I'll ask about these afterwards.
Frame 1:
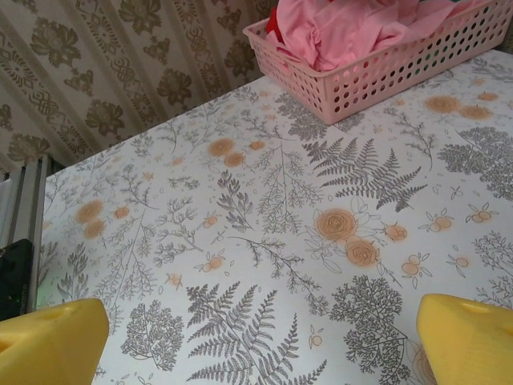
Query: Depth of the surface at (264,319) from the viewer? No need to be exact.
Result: about 27 centimeters
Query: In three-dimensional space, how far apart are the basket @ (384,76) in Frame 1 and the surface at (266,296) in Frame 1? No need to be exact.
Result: about 32 centimeters
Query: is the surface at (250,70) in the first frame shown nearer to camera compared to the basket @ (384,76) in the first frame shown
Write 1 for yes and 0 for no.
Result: 0
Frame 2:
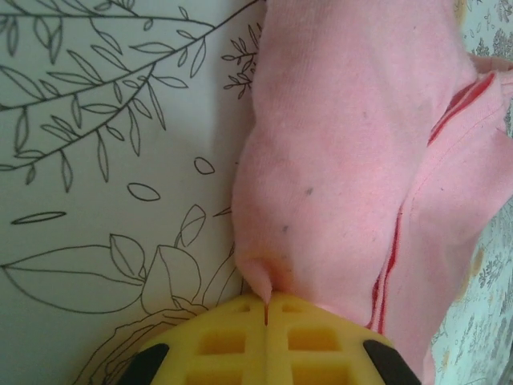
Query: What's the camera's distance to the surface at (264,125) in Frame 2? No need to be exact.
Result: about 7 centimeters
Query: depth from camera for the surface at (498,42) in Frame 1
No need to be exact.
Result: about 46 centimeters
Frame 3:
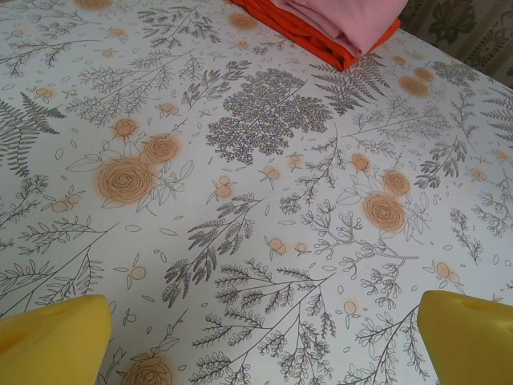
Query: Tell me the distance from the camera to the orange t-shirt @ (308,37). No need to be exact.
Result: about 40 centimeters
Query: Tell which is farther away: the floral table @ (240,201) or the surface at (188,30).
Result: the surface at (188,30)
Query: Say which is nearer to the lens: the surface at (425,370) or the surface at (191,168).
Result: the surface at (425,370)
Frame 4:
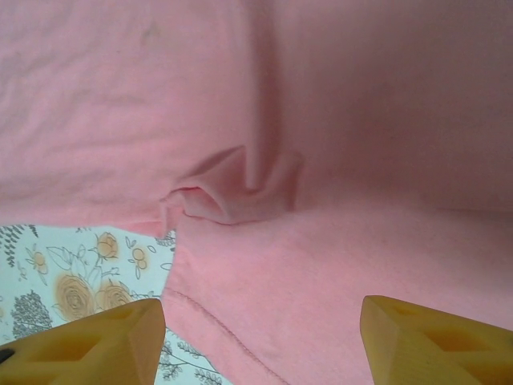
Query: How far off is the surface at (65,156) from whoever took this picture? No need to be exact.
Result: about 20 centimeters
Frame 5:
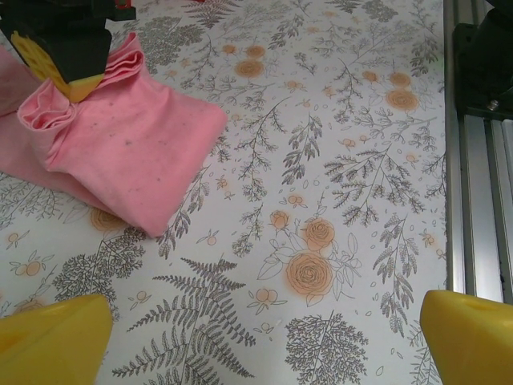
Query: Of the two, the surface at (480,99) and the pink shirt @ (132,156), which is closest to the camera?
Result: the pink shirt @ (132,156)
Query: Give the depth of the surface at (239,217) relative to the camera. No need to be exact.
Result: about 30 centimeters
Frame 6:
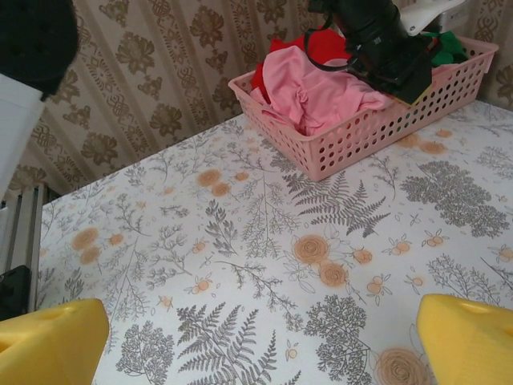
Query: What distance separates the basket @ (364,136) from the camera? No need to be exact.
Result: about 43 centimeters
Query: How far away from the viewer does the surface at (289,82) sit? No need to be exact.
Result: about 45 centimeters
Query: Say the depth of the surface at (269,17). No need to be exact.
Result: about 63 centimeters
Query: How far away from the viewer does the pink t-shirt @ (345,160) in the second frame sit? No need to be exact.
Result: about 8 centimeters
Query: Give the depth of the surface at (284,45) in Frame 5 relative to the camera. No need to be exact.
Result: about 46 centimeters
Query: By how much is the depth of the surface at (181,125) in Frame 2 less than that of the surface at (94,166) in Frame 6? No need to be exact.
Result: 56 centimeters
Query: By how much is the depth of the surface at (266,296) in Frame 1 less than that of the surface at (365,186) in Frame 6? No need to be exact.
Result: 13 centimeters
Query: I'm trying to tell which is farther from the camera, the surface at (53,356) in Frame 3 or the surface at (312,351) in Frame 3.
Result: the surface at (312,351) in Frame 3
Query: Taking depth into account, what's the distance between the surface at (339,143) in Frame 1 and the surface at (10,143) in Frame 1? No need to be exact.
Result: about 55 centimeters
